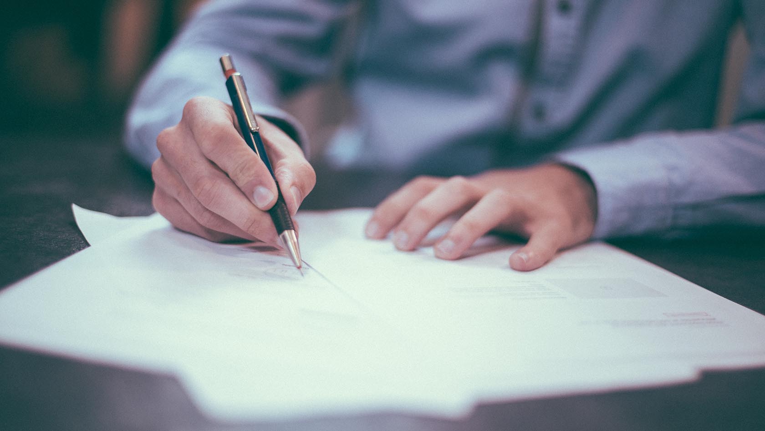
[request] Please report the distance between the lens and the ballpoint pen seen at [260, 150]. In centimeters, please.
[reply] 32.2 centimeters
[request] Say the depth of the surface at [459, 248]. In centimeters, please.
[reply] 33.7 centimeters
[request] Tell me how far into the scene the surface at [685, 237] sits, measured from the camera. In centimeters, please.
[reply] 42.0 centimeters
[request] the depth at the surface at [610, 194], in centimeters?
[reply] 40.4 centimeters
[request] Is the separation between the surface at [760, 161] and the camera under 20 centimeters? (Y/N)
[reply] N
[request] What distance is there between the ballpoint pen seen at [260, 150] and the surface at [459, 248], in centimeters?
[reply] 13.3 centimeters
